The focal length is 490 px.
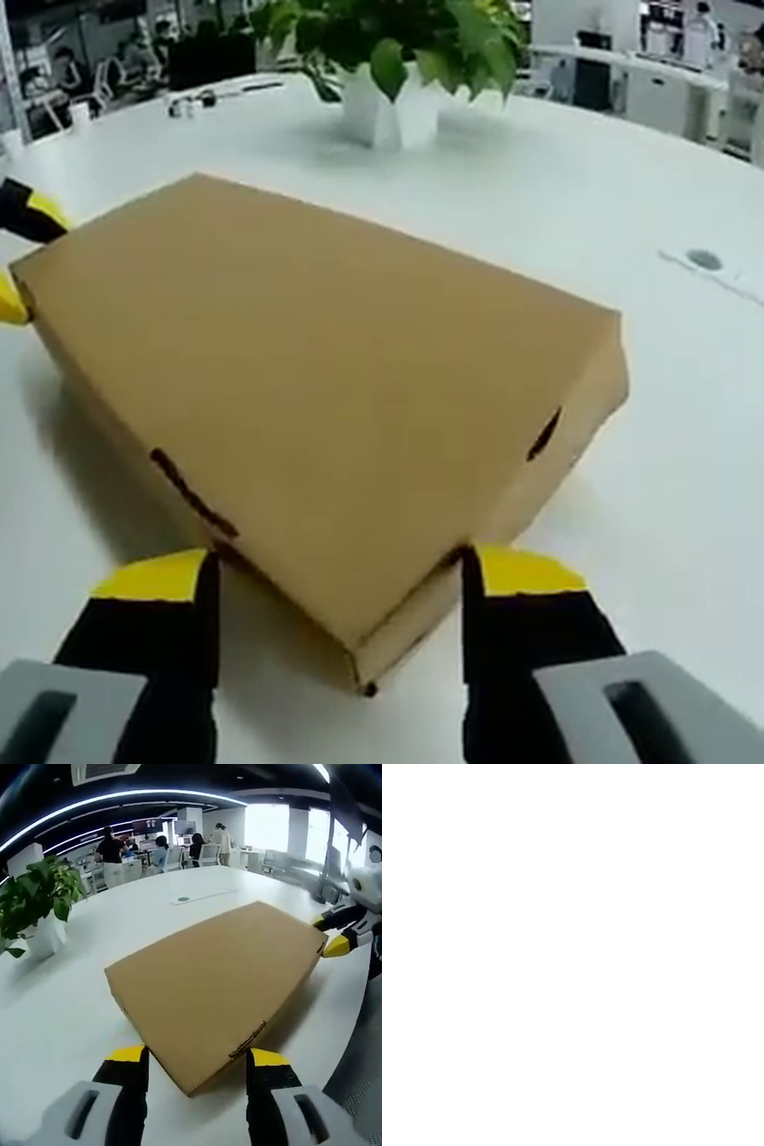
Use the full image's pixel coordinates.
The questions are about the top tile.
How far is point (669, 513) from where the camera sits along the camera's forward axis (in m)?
0.21

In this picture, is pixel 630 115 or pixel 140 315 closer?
pixel 140 315

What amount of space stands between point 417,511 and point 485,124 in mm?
802

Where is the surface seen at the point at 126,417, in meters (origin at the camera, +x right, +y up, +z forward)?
(-0.081, -0.013, 0.142)

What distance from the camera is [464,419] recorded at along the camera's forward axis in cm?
13.7

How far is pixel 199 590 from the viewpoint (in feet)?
0.29

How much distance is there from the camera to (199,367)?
0.16 meters

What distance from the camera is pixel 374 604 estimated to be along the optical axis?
99 mm

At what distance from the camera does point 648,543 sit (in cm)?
19.8

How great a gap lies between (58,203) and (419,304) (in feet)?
2.21

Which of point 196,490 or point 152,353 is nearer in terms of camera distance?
point 196,490

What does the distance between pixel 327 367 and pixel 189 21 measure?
6.99m

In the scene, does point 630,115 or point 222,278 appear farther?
point 630,115

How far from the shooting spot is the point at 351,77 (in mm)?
571

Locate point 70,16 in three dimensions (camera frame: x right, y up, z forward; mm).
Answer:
(-3893, 4619, 4013)

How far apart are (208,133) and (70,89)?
16.873 feet

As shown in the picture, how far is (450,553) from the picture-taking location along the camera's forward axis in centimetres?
11.0
